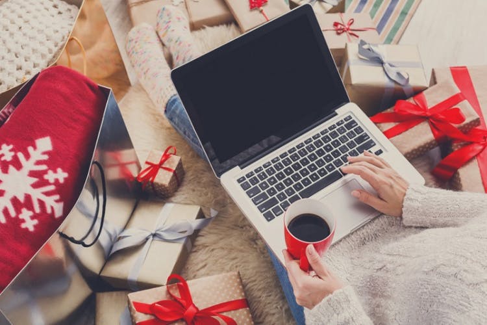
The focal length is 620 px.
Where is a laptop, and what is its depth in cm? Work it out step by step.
Position in the image: (282, 125)
Endpoints: (226, 43), (354, 229)
Apparent span = √((354 − 226)² + (229 − 43)²) = 226 px
Real span ≈ 43.8 cm
Distance from the camera = focal length × real span / apparent span = 620 × 43.8 / 226 = 120.2 cm
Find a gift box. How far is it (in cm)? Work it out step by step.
Position in the image: (153, 244)
Endpoints: (112, 285), (197, 205)
Apparent span = √((197 − 112)² + (285 − 205)²) = 117 px
Real span ≈ 23.9 cm
Distance from the camera = focal length × real span / apparent span = 620 × 23.9 / 117 = 126.6 cm
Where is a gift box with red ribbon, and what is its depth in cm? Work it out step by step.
Position in the image: (426, 119)
Endpoints: (384, 133), (471, 106)
Apparent span = √((471 − 384)² + (133 − 106)²) = 91 px
Real span ≈ 19.8 cm
Distance from the camera = focal length × real span / apparent span = 620 × 19.8 / 91 = 134.9 cm
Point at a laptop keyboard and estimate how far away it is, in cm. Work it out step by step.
Position in the image: (306, 167)
Endpoints: (251, 199), (364, 130)
Apparent span = √((364 − 251)² + (199 − 130)²) = 132 px
Real span ≈ 26.0 cm
Distance from the camera = focal length × real span / apparent span = 620 × 26.0 / 132 = 122.1 cm
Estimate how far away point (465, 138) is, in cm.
128.8
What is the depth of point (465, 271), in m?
0.90
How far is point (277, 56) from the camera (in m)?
1.18
